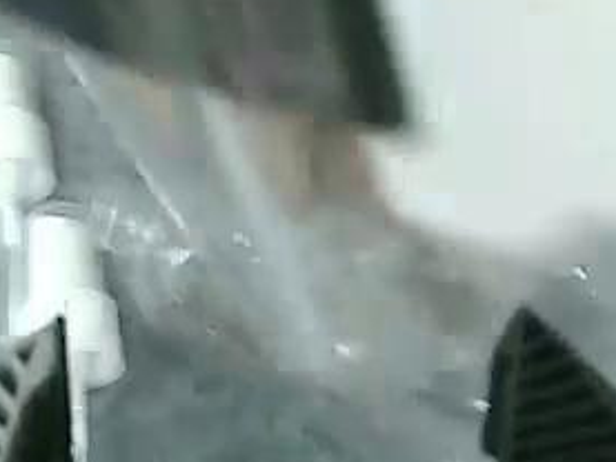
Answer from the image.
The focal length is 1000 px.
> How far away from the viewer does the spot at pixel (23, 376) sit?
112 mm
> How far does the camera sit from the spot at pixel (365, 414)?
215 mm
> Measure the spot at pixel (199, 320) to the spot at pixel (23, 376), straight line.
109 mm
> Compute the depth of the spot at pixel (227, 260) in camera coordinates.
227 mm
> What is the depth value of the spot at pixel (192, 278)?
224 mm
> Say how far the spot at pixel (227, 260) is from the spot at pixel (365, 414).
45 mm
